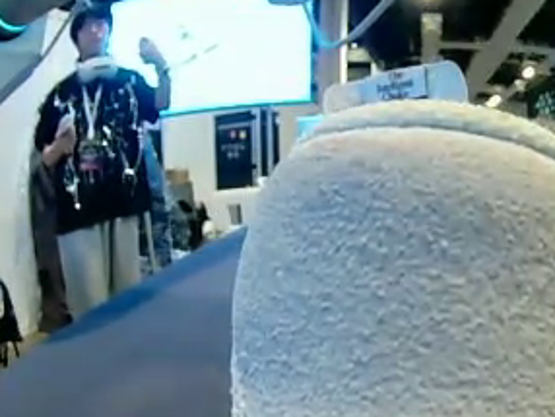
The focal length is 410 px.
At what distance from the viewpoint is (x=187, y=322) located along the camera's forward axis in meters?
0.34

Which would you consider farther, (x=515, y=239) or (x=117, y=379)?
(x=117, y=379)

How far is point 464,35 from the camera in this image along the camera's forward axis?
19.477 ft

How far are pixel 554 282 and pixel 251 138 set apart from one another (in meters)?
4.55

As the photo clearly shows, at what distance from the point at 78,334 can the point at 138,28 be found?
1.95 metres

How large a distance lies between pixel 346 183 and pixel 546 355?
3.7 cm

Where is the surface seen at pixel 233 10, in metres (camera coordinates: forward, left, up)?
(1.884, 0.288, 0.982)

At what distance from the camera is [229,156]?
15.061 ft

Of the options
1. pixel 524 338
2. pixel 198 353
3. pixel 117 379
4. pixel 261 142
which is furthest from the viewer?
pixel 261 142

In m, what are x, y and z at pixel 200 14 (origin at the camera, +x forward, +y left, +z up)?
(1.889, 0.453, 0.971)

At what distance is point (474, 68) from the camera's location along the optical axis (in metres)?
6.08

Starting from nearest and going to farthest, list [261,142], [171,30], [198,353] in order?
1. [198,353]
2. [171,30]
3. [261,142]

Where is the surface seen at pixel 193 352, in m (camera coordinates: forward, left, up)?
(0.276, 0.065, -0.096)

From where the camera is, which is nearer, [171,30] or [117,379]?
[117,379]

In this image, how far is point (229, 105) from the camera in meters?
1.93

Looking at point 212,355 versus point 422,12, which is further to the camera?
point 422,12

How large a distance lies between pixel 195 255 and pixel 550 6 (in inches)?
277.43

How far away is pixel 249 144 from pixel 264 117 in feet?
1.11

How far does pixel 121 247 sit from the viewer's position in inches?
64.15

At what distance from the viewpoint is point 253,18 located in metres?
1.89

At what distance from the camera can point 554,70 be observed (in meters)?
5.61

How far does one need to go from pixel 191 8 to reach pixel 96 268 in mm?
1273

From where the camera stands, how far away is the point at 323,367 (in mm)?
53
